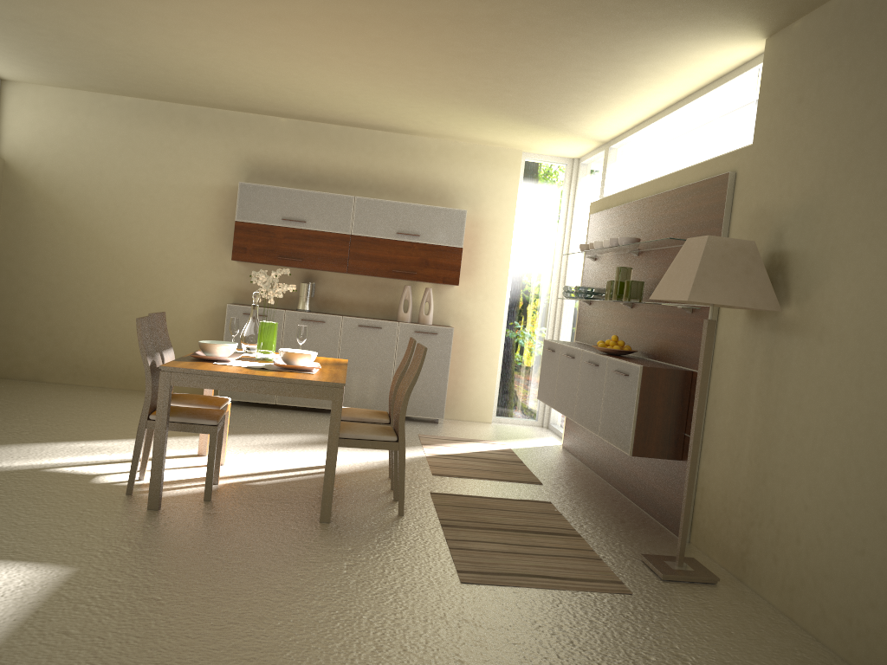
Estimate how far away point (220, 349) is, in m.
4.644
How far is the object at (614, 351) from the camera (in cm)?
571.3
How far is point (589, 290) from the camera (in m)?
6.489
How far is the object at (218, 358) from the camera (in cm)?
469.9
